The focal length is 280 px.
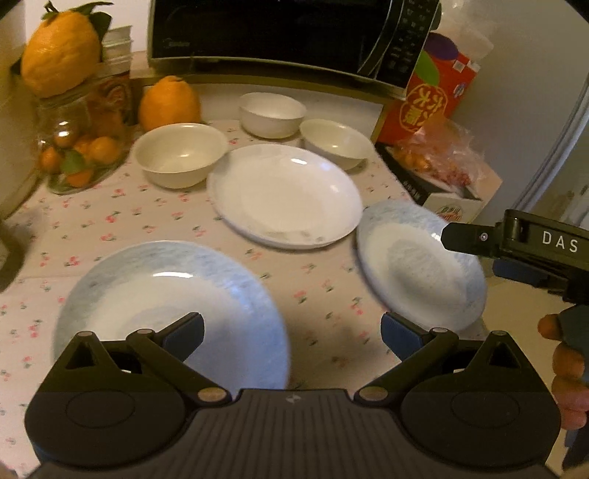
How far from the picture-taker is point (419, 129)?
2.050 feet

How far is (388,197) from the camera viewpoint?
37.2cm

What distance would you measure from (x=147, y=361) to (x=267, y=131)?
0.382 metres

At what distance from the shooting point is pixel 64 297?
7.12 inches

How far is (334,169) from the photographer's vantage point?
34.3cm

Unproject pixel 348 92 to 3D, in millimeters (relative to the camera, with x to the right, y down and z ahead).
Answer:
(109, -304, 456)

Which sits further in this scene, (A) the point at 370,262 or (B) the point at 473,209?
(B) the point at 473,209

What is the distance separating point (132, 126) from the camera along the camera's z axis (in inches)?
14.15

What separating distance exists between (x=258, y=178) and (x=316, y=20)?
264mm

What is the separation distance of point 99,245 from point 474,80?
0.930 meters

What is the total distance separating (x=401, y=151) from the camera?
0.650m

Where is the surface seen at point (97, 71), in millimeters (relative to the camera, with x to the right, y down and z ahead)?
(-226, -208, 205)

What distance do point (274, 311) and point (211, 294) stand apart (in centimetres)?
5.8

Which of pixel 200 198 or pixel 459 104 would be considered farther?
pixel 459 104

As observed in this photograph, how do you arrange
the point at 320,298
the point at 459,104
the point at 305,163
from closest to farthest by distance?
the point at 320,298 → the point at 305,163 → the point at 459,104

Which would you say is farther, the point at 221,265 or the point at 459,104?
the point at 459,104

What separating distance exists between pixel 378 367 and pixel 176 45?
46.4 centimetres

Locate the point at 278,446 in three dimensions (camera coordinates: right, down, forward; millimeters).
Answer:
(-3, 38, 43)

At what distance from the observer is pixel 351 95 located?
1.519ft

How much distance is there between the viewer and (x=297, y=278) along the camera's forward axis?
0.256m

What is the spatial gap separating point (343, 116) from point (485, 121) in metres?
0.477

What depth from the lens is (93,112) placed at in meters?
0.232

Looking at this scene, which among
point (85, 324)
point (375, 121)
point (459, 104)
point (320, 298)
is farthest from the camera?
point (459, 104)
